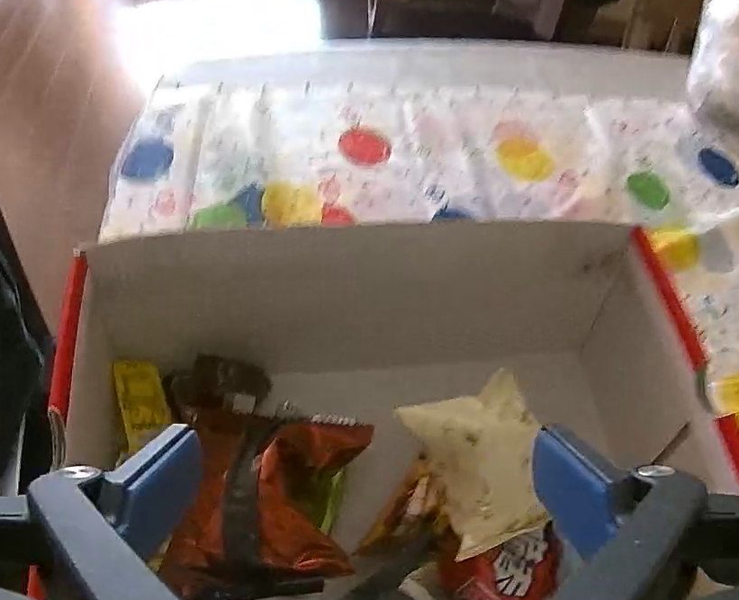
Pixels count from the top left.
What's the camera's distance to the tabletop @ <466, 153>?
52.1 cm.
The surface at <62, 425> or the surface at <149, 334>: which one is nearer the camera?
The surface at <62, 425>.
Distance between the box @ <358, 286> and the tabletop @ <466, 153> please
23.3 cm.
